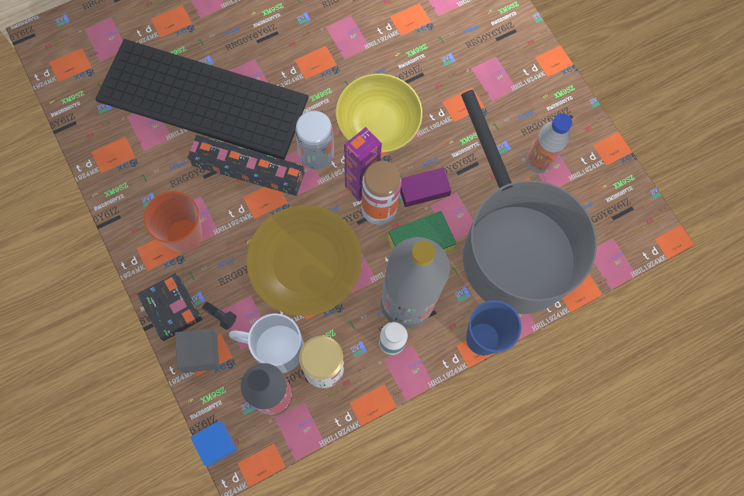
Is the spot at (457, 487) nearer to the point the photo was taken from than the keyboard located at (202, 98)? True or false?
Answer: false
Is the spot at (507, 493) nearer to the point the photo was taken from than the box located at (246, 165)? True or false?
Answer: false
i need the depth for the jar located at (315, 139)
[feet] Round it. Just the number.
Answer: 4
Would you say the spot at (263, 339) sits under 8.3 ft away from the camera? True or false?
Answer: true
